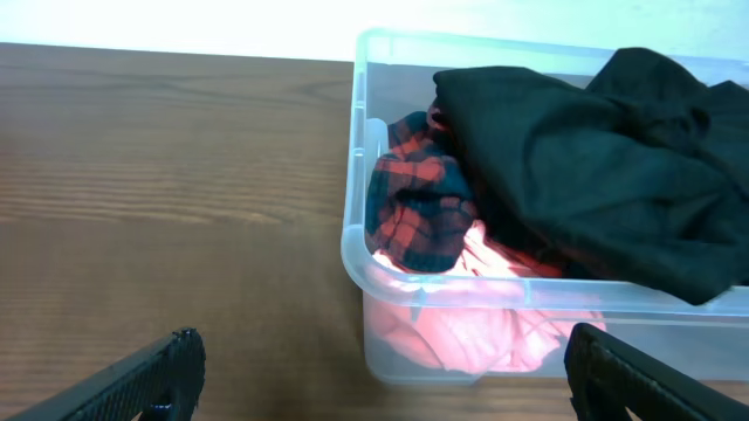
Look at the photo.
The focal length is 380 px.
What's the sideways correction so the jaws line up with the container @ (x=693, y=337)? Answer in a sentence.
I need to move sideways to line up with the container, and the move is 0.242 m right.
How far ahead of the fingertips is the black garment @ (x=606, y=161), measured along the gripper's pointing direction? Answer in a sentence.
In the pointing direction, the distance still to close between the jaws and the black garment @ (x=606, y=161) is 0.119 m.
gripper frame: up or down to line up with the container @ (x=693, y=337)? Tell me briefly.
Go down.
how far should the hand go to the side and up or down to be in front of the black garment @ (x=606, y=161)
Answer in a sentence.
Lining the jaws up with the black garment @ (x=606, y=161) requires a translation of 0.121 m right and 0.008 m up.
